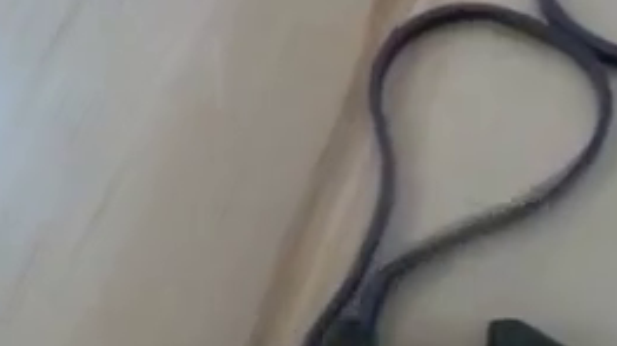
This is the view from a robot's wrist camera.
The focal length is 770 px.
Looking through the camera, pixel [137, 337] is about 10.7 centimeters away.
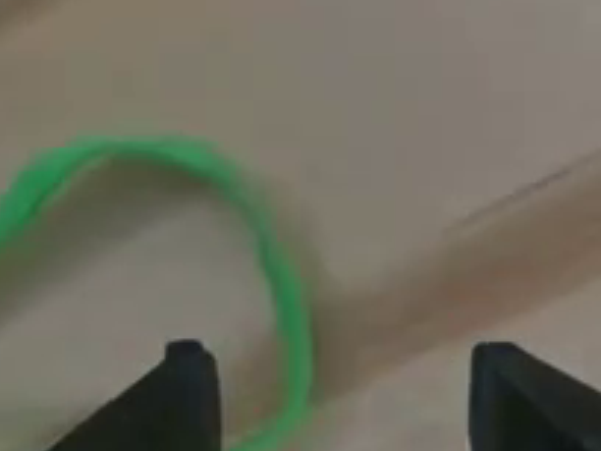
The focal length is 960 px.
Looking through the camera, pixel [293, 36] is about 12.0 centimeters away.
